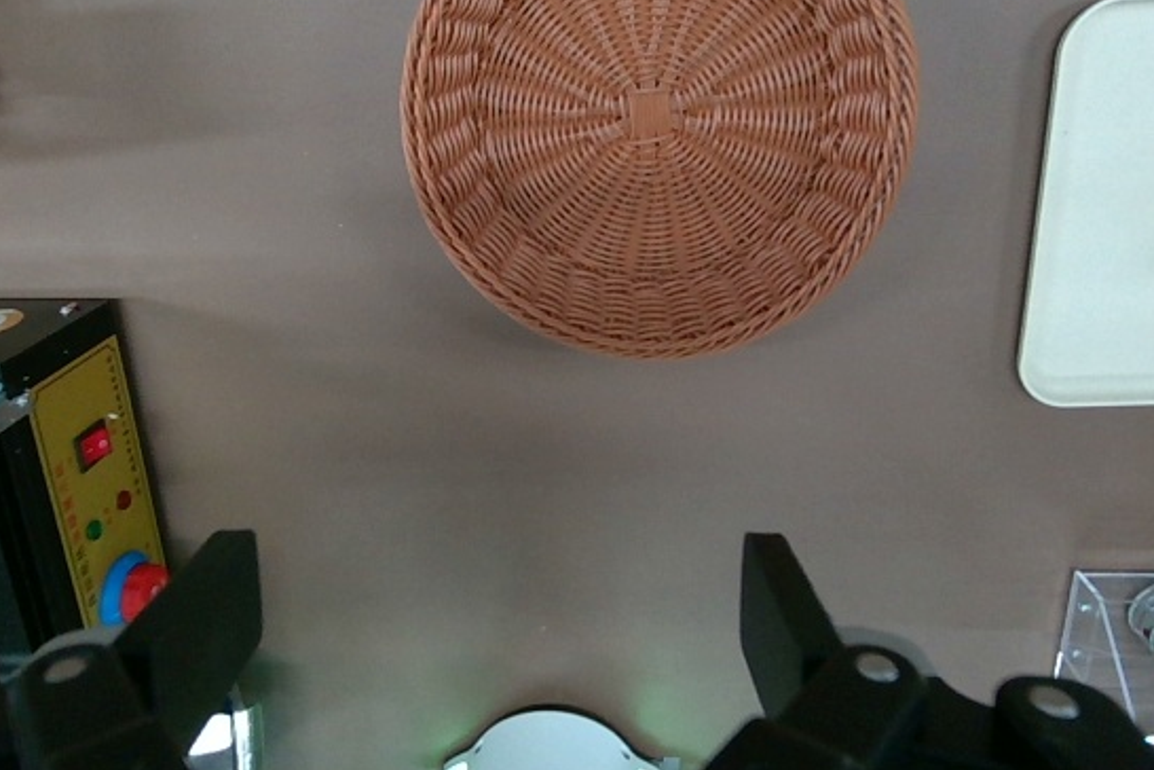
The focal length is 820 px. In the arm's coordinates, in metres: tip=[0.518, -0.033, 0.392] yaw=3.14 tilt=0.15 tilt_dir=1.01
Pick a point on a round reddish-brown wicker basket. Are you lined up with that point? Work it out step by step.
Round reddish-brown wicker basket: pixel (658, 81)
Where the gripper would land: (592, 191)
Gap right in the picture ~ 0.041 m
Gap up in the picture ~ 0.069 m
Picture right, in the arm's axes = (cos(yaw), sin(yaw)) = (cos(3.14), sin(3.14)) = (-1.000, 0.002)
Picture up, in the arm's axes = (-sin(yaw), cos(yaw)) = (-0.002, -1.000)
Move = gap right * picture right + gap up * picture up = 0.041 * (-1.000, 0.002) + 0.069 * (-0.002, -1.000) = (-0.041, -0.069) m
Target = tip + move = (0.518, -0.033) + (-0.041, -0.069) = (0.477, -0.102) m
Distance to move = sqrt((-0.041)**2 + (-0.069)**2) = 0.080 m
Lined up (within 0.02 m)? 0.080 >= 0.02, so no
